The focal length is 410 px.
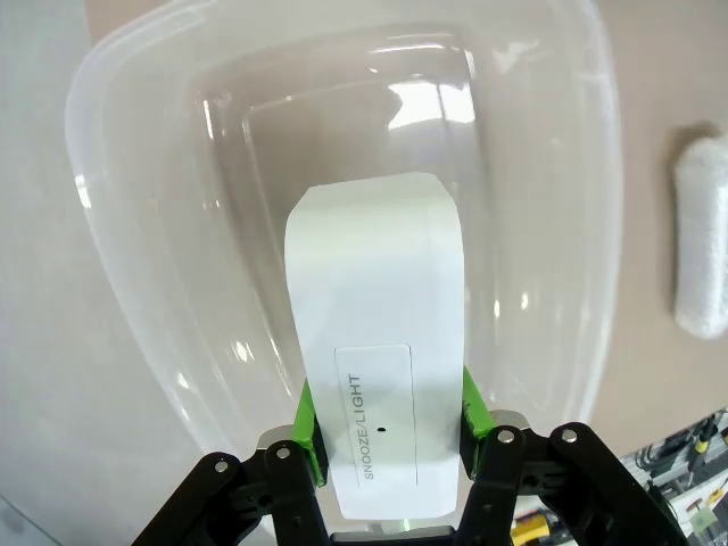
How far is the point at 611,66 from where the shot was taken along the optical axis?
0.209m

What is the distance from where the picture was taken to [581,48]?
204 mm

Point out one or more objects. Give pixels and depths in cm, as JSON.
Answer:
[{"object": "tub", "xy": [160, 171], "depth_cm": 20.7}]

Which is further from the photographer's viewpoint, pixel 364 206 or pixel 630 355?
pixel 630 355

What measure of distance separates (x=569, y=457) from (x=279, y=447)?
7.8 cm

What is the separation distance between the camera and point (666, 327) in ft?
1.034

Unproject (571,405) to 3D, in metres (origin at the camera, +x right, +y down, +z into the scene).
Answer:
(0.201, 0.123, 0.350)

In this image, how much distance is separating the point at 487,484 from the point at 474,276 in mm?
203

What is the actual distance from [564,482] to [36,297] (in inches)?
66.96

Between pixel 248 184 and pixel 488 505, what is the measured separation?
0.694 feet

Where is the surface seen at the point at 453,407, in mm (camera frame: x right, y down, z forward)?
(27, 39, 119)

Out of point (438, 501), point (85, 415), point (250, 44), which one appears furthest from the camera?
point (85, 415)

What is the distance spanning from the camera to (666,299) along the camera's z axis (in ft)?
0.985

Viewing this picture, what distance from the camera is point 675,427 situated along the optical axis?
402 millimetres

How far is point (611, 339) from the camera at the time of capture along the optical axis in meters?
0.315

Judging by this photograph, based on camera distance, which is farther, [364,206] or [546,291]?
[546,291]

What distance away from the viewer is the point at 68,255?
3.738ft

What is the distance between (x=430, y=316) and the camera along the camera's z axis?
0.350 feet
